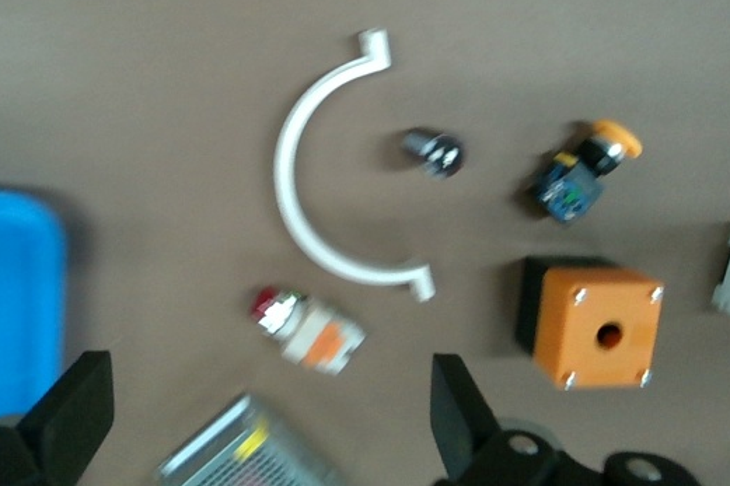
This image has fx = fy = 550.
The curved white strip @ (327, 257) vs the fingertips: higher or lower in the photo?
The curved white strip @ (327, 257) is higher in the photo.
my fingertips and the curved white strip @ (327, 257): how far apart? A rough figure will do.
About 9 in from the curved white strip @ (327, 257).
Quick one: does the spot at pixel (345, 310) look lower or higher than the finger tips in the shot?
The spot at pixel (345, 310) is higher in the shot.
